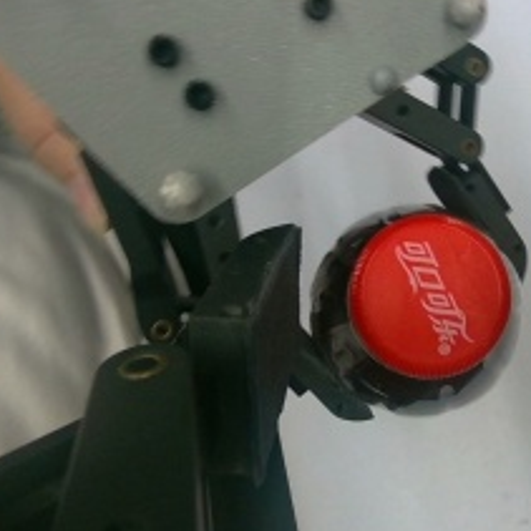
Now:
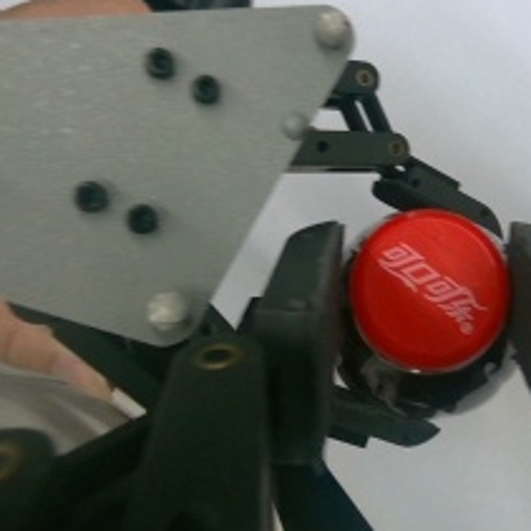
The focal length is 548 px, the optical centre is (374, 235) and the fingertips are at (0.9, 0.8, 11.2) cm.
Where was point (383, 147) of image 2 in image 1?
[458, 139]
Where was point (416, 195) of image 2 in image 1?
[465, 199]
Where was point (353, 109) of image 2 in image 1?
[449, 90]
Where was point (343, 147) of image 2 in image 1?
[421, 120]
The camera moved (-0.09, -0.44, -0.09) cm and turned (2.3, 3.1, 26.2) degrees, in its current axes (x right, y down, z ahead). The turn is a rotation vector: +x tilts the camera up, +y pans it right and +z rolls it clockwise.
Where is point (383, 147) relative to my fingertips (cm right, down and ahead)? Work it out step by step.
In image 1: (458, 139)
Lens distortion: small
Corrected for the turn = (458, 139) rotated by (-2.3, -3.1, -26.2) degrees = (383, 141)
Shift in y = 141 - 147 = -6 px, too small to triangulate
Estimated depth: about 17.7 cm
Right of the camera = (x - centre x) * depth / focal length = (383 - 374) * 17.7 / 548 = 0.3 cm
Down from the camera = (y - centre y) * depth / focal length = (147 - 235) * 17.7 / 548 = -2.8 cm
Offset = (right, down, depth) - fingertips = (0.3, -2.8, 17.7) - (0.9, 0.8, 11.2) = (-0.6, -3.6, 6.5) cm
Between the fingers? no
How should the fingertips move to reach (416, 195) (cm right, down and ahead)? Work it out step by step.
In image 1: (465, 199)
Lens distortion: small
Corrected for the turn = (465, 199) rotated by (-2.3, -3.1, -26.2) degrees = (416, 191)
Shift in y = 191 - 195 = -4 px, too small to triangulate
Estimated depth: about 18.4 cm
Right of the camera = (x - centre x) * depth / focal length = (416 - 374) * 18.4 / 548 = 1.4 cm
Down from the camera = (y - centre y) * depth / focal length = (195 - 235) * 18.4 / 548 = -1.3 cm
Offset = (right, down, depth) - fingertips = (1.4, -1.3, 18.4) - (0.9, 0.8, 11.2) = (0.5, -2.1, 7.2) cm
Between the fingers? no
